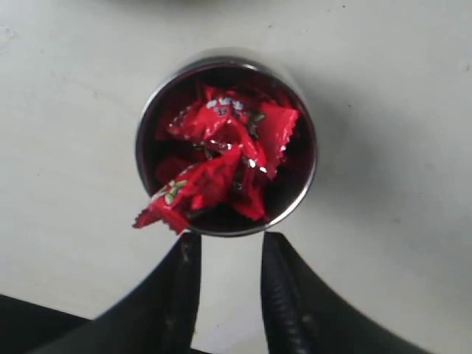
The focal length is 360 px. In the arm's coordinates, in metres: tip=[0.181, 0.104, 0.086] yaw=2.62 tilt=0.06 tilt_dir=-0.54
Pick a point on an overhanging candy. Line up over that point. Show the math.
Overhanging candy: pixel (166, 210)
Spot straight below the gripper: (234, 235)
Gap right in the picture ≈ -0.023 m
Gap up in the picture ≈ 0.016 m
Picture right, in the arm's axes = (cos(yaw), sin(yaw)) = (cos(2.62), sin(2.62)) = (-0.867, 0.498)
Picture up, in the arm's axes = (-sin(yaw), cos(yaw)) = (-0.498, -0.867)
Move = gap right × picture right + gap up × picture up = -0.023 × (-0.867, 0.498) + 0.016 × (-0.498, -0.867) = (0.012, -0.025) m
New position = tip + move = (0.181, 0.104) + (0.012, -0.025) = (0.193, 0.079) m
Distance to move = √(0.012² + (-0.025)²) = 0.028 m
Already lined up (within 0.02 m)? 0.028 ≥ 0.02, so no
